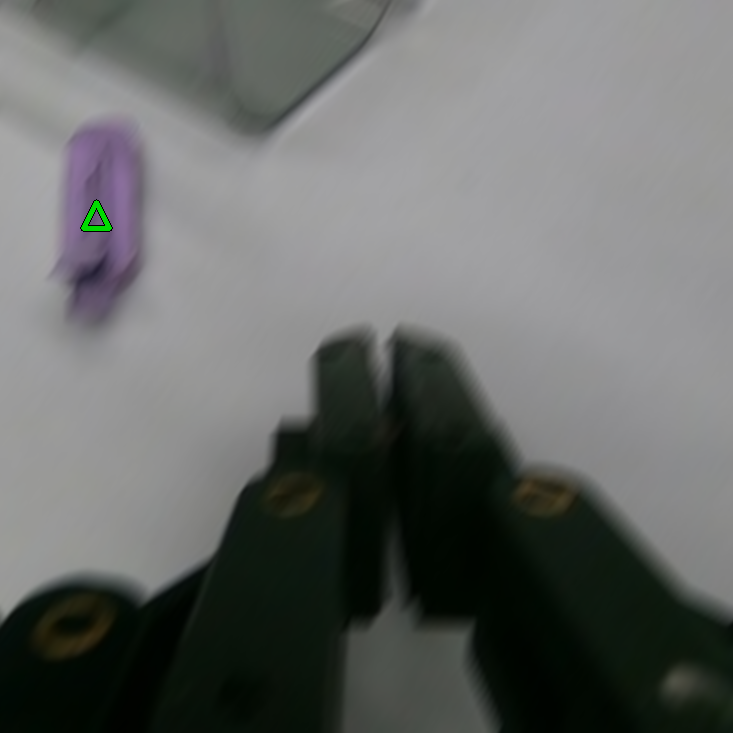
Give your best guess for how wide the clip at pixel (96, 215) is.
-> 0.6 in
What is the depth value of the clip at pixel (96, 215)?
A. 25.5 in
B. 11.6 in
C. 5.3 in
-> C. 5.3 in
